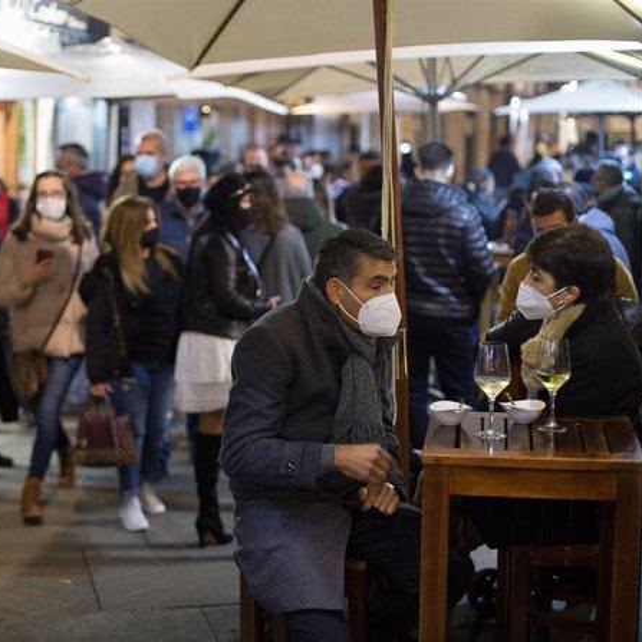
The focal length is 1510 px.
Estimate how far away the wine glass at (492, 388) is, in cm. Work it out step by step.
Endpoints: (492, 342), (492, 442)
True span ≈ 33.3 cm
Span in pixels = 442 − 342 = 100 px
Depth = focal length × true span / span in pixels = 1510 × 33.3 / 100 = 502.8 cm
